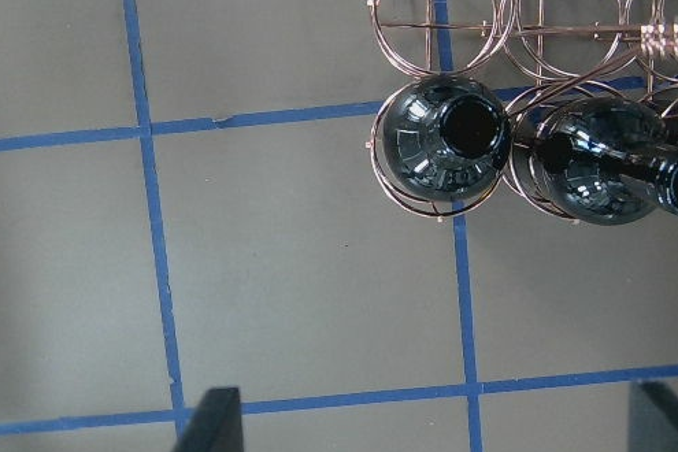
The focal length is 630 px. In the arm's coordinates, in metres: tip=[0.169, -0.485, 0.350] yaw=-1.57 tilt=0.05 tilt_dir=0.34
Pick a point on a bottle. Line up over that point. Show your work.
Bottle: pixel (445, 128)
Going straight down, the gripper lands at: (408, 216)
Error right in the image ≈ 0.011 m
Error up in the image ≈ 0.069 m
Image right, in the arm's axes = (cos(yaw), sin(yaw)) = (cos(-1.57), sin(-1.57)) = (0.001, -1.000)
Image up, in the arm's axes = (-sin(yaw), cos(yaw)) = (1.000, 0.001)
Move = error right * image right + error up * image up = 0.011 * (0.001, -1.000) + 0.069 * (1.000, 0.001) = (0.069, -0.011) m
New position = tip + move = (0.169, -0.485) + (0.069, -0.011) = (0.238, -0.496) m
Distance to move = sqrt(0.069^2 + (-0.011)^2) = 0.070 m
Already lined up (within 0.02 m)? 0.070 >= 0.02, so no
